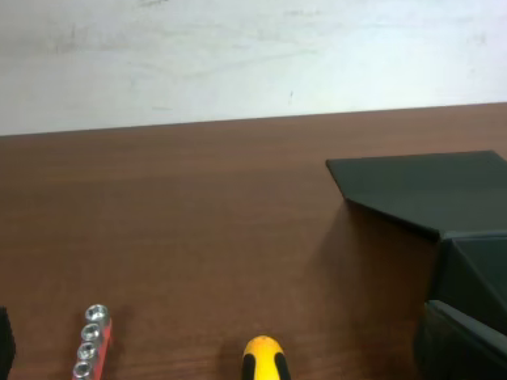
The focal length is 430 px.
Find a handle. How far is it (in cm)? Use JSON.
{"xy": [265, 376], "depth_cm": 23.4}
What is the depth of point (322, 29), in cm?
56.1
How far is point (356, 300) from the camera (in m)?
0.319
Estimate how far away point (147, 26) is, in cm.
54.1
